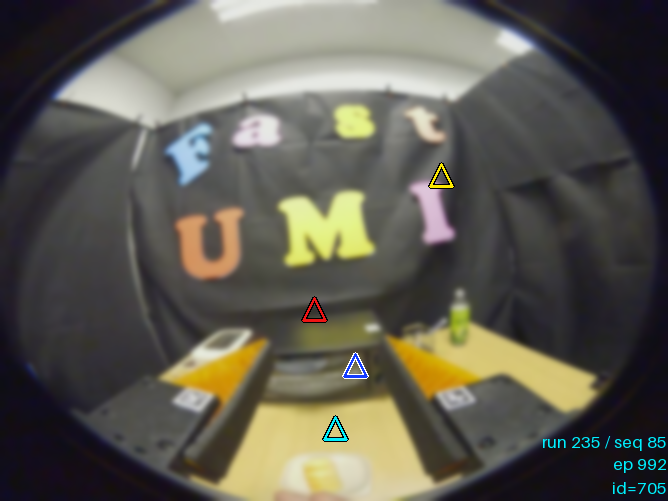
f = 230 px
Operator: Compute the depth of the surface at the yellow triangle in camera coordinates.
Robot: 94 cm
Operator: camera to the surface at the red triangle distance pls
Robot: 82 cm
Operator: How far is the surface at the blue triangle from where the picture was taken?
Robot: 41 cm
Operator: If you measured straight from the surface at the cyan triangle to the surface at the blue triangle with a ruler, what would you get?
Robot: 17 cm
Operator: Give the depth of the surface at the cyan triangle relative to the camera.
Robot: 32 cm
